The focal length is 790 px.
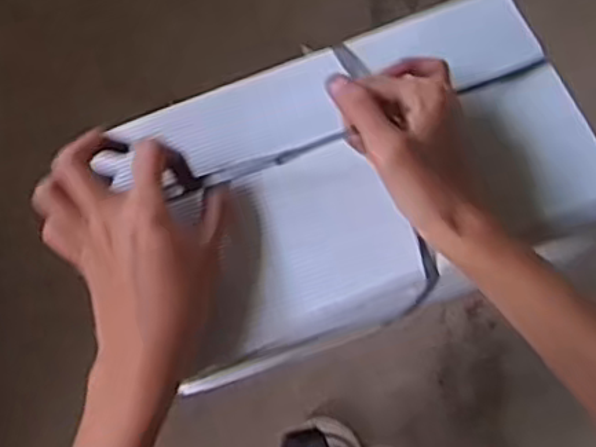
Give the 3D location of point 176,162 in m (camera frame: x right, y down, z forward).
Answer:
(-0.069, -0.035, 0.451)

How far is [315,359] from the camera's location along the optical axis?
1360 mm

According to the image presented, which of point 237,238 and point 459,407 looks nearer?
point 237,238

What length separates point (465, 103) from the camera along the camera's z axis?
482 millimetres

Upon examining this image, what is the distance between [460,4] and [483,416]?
38.54 inches

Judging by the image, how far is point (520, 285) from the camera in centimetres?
41.6

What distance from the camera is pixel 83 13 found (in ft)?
5.060

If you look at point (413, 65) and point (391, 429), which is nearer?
point (413, 65)

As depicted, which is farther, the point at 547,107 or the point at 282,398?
the point at 282,398

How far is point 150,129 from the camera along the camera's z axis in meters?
0.446

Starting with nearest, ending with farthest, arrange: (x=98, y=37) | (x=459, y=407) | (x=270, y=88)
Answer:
1. (x=270, y=88)
2. (x=459, y=407)
3. (x=98, y=37)

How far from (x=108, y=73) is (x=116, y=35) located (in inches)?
3.66

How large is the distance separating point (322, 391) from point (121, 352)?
0.986m

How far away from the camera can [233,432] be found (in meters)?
1.355

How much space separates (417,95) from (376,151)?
38mm

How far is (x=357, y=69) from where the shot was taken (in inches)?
18.59

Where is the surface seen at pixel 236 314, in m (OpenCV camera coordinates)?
(-0.035, 0.050, 0.457)

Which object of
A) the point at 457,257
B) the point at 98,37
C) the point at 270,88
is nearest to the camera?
the point at 457,257

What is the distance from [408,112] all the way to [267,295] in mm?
134

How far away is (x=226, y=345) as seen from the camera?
0.455 metres

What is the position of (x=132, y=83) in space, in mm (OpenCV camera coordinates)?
(-321, -272, 1506)

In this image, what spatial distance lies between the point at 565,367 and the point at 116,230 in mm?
243

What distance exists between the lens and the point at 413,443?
1376mm
